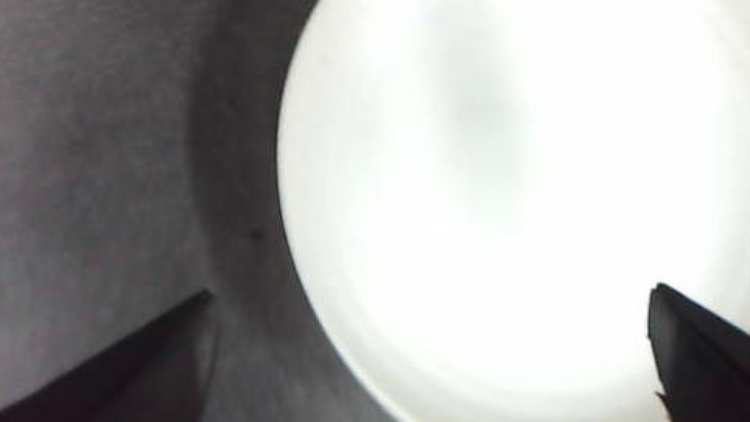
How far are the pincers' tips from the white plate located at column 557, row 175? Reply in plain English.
Close to 147 millimetres.
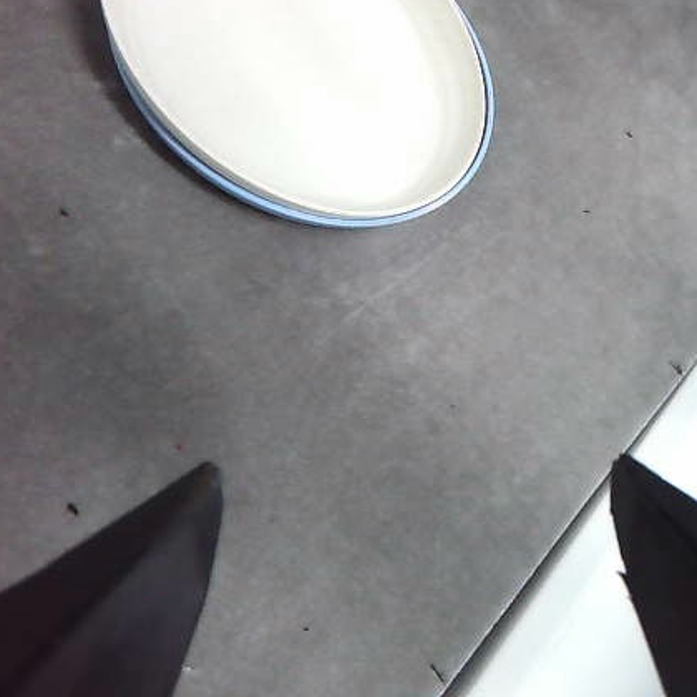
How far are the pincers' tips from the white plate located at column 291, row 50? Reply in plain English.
Close to 324 millimetres.
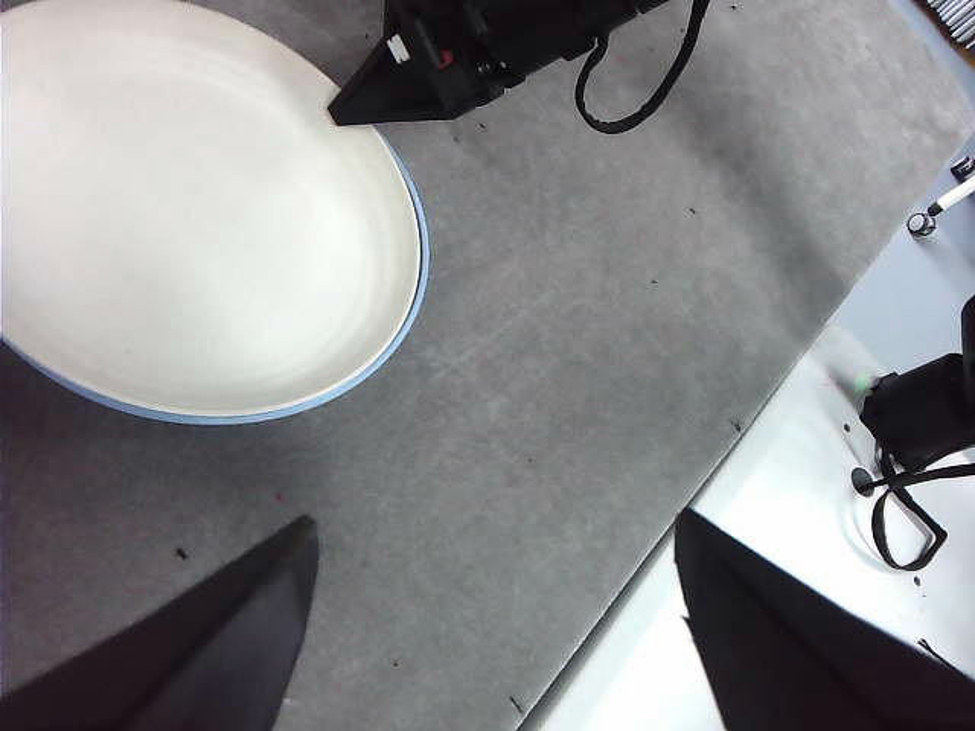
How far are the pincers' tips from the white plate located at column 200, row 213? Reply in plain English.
Close to 245 millimetres.
